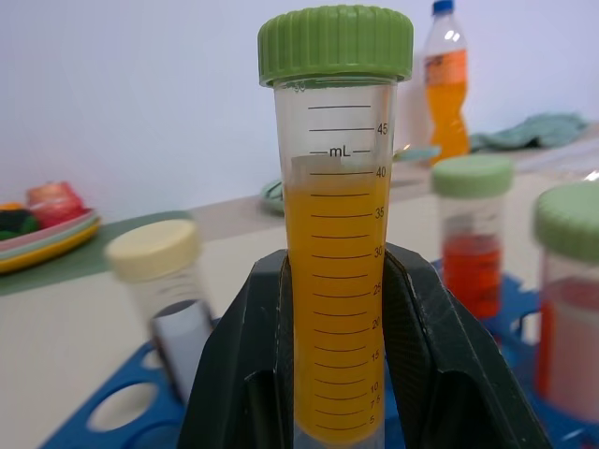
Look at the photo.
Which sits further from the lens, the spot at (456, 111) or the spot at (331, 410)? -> Probably the spot at (456, 111).
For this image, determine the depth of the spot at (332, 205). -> Around 80 millimeters.
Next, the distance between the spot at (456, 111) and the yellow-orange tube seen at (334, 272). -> Straight line: 561 millimeters.
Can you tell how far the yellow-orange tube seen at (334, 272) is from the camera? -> I'd say 84 millimeters.
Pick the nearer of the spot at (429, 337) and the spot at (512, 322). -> Pretty sure it's the spot at (429, 337).
